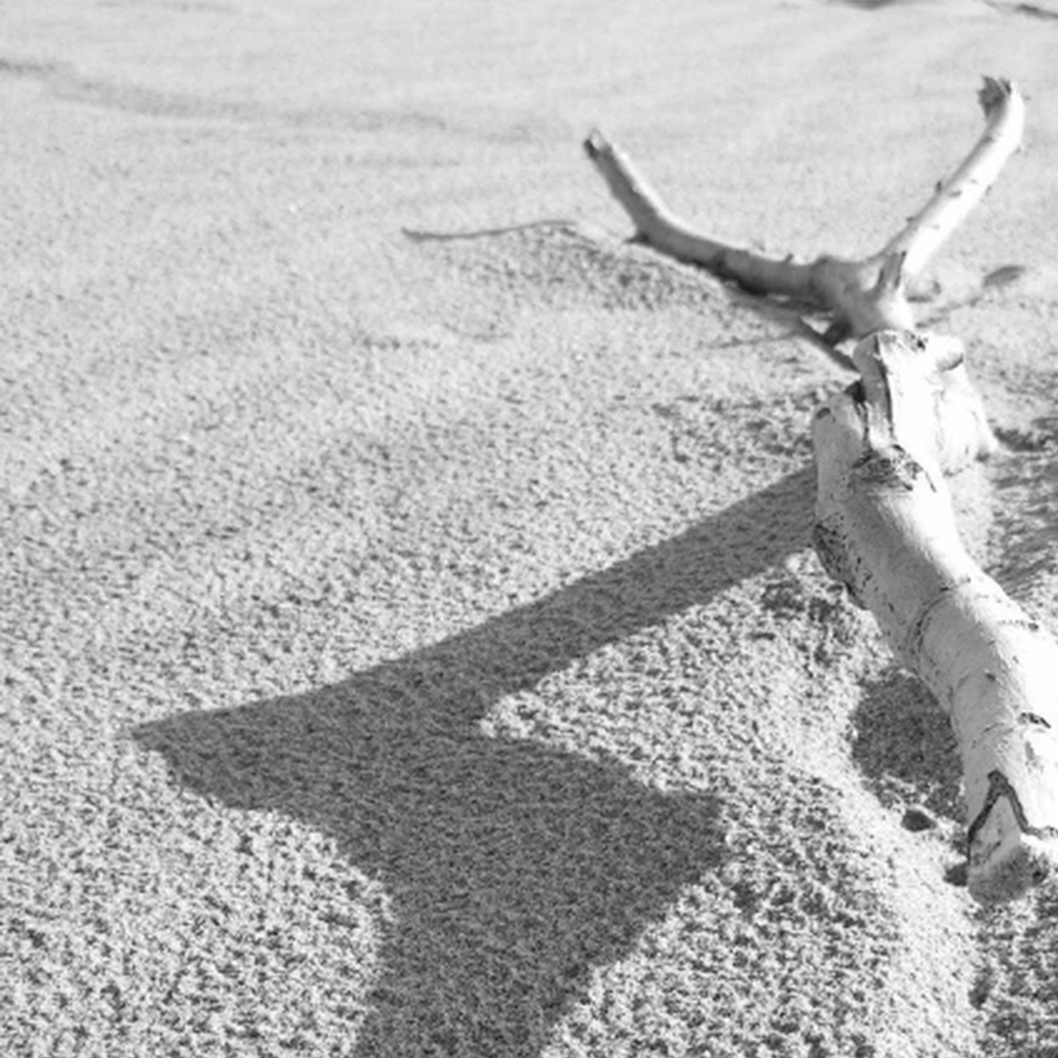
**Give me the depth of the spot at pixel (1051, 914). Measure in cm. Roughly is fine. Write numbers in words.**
Eighty-five centimetres

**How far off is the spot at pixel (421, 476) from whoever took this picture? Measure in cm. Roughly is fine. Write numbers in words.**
One hundred thirteen centimetres

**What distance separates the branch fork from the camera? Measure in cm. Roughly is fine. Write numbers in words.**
Eighty-nine centimetres

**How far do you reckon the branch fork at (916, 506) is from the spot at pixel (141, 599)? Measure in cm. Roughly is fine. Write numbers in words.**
Thirty-two centimetres

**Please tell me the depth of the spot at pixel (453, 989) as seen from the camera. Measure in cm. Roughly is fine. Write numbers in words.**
Eighty-two centimetres

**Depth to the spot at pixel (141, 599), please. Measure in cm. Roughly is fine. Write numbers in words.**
One hundred four centimetres

